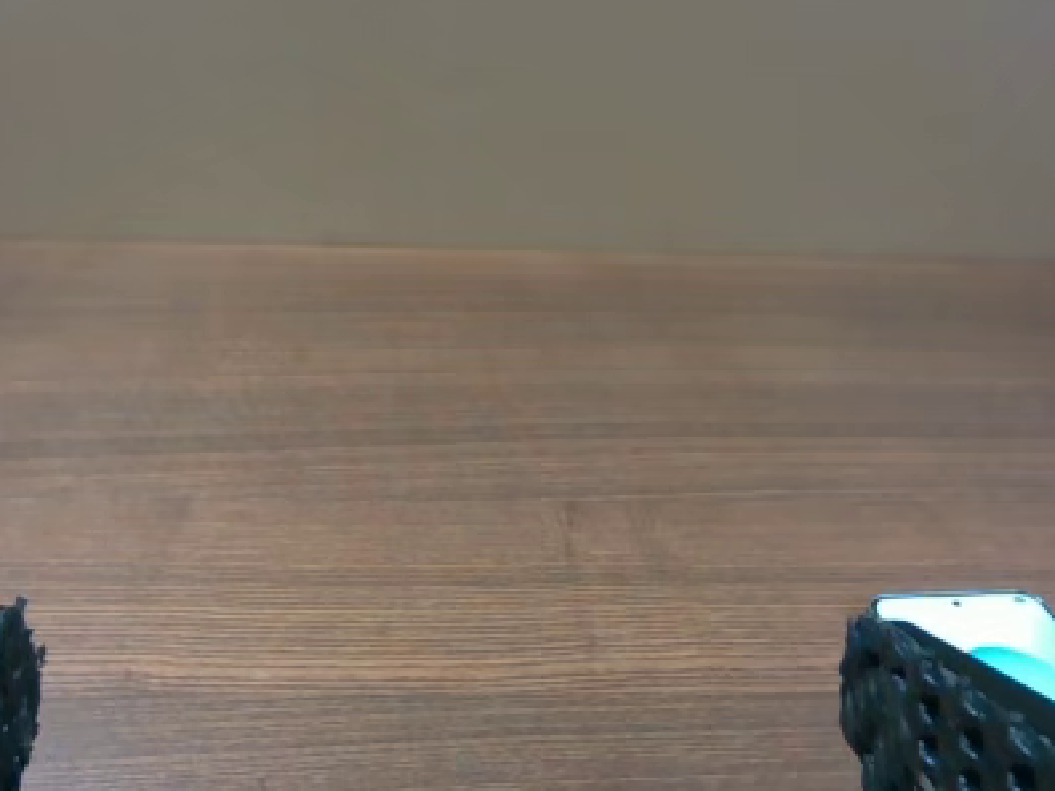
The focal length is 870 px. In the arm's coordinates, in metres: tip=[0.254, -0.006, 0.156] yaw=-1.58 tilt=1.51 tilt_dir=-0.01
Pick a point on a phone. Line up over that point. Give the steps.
Phone: pixel (1003, 627)
Where the gripper would land: below the image
Offset right in the image ~ 0.209 m
Offset up in the image ~ 0.161 m
Image right, in the arm's axes = (cos(yaw), sin(yaw)) = (cos(-1.58), sin(-1.58)) = (-0.009, -1.000)
Image up, in the arm's axes = (-sin(yaw), cos(yaw)) = (1.000, -0.009)
Move = offset right * image right + offset up * image up = 0.209 * (-0.009, -1.000) + 0.161 * (1.000, -0.009) = (0.159, -0.210) m
New position = tip + move = (0.254, -0.006) + (0.159, -0.210) = (0.413, -0.216) m
Distance to move = sqrt(0.159**2 + (-0.210)**2) = 0.263 m
Lined up already (within 0.02 m)? 0.263 >= 0.02, so no
